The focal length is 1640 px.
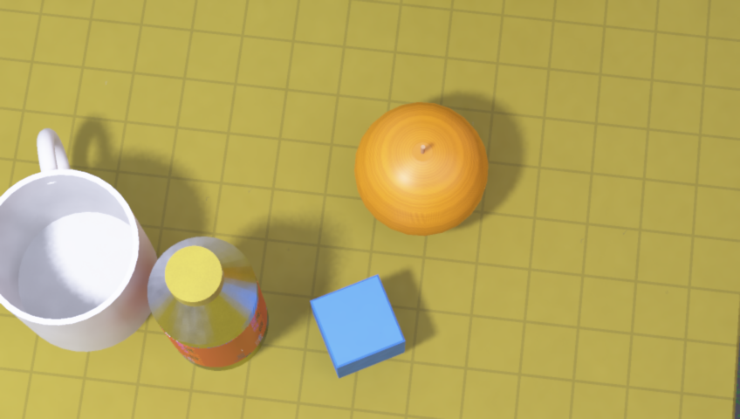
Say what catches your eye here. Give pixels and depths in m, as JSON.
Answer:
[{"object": "mug", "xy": [72, 256], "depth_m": 0.998}]

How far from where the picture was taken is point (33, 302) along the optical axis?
0.991m

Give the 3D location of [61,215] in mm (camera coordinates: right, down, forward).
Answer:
(-188, 3, 999)

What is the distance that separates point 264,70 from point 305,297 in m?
0.148

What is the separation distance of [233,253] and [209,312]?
0.127ft

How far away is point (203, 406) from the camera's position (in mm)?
979

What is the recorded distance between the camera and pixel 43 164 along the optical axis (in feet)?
3.066

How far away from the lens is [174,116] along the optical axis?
3.359 feet

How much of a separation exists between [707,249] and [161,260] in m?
0.336

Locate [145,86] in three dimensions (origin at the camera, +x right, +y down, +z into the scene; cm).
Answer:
(-14.1, -7.7, 102.9)

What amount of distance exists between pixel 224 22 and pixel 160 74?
53mm

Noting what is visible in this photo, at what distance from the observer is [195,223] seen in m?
1.007

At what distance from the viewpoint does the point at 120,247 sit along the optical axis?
0.999 m

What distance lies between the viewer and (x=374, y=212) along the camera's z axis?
96.4 cm

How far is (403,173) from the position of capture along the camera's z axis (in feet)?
3.083

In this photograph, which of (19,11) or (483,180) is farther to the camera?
(19,11)
